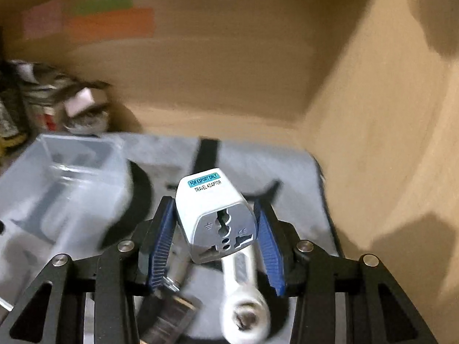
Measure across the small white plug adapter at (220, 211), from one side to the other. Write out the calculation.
Real span ≈ 3.3 cm
Edges: (180, 225), (246, 203)
Span in pixels = √((246 - 180)² + (225 - 203)²) = 70 px
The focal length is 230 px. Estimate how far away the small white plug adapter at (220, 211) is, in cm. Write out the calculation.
Distance = focal length × real span / span in pixels = 230 × 3.3 / 70 = 10.8 cm
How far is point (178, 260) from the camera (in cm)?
21.9
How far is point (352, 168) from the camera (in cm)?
24.2
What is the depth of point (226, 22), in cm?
37.5
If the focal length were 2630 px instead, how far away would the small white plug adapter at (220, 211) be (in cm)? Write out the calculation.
Distance = focal length × real span / span in pixels = 2630 × 3.3 / 70 = 124.0 cm
